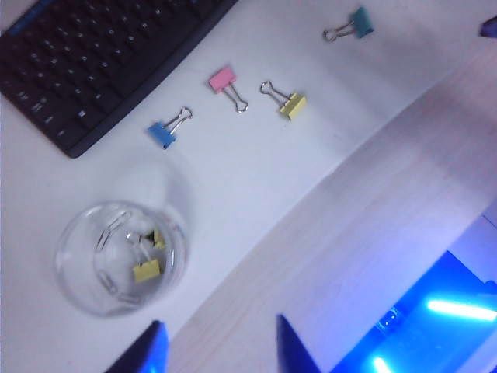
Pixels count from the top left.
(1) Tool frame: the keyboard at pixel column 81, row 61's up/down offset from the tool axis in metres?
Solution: 0.017 m up.
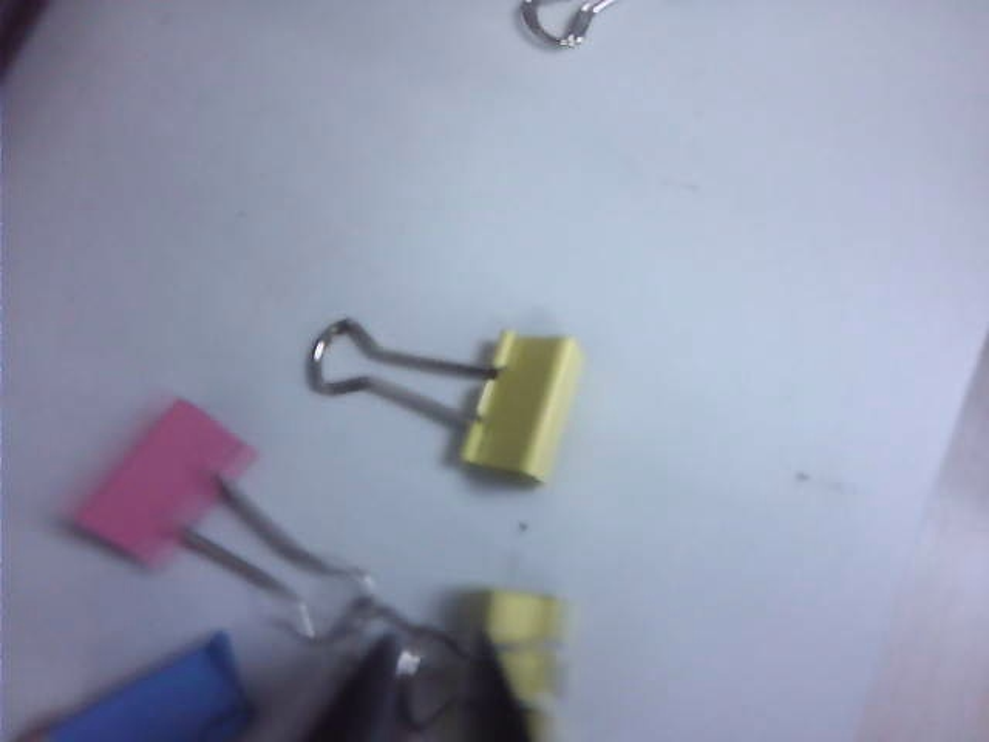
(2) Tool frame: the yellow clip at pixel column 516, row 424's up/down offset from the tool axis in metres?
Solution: 0.012 m up.
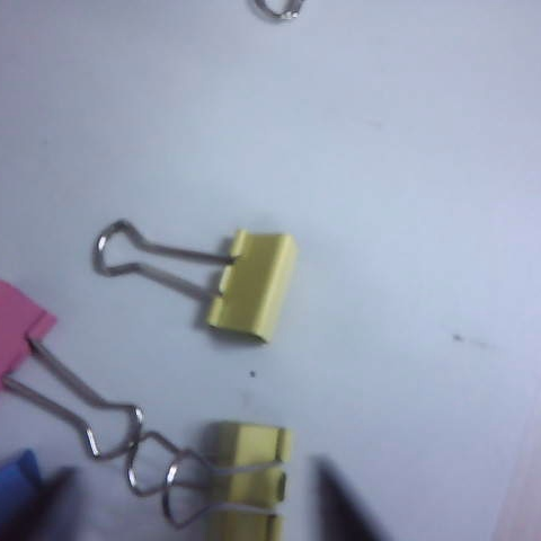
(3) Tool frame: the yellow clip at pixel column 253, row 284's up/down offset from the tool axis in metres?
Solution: 0.017 m up.
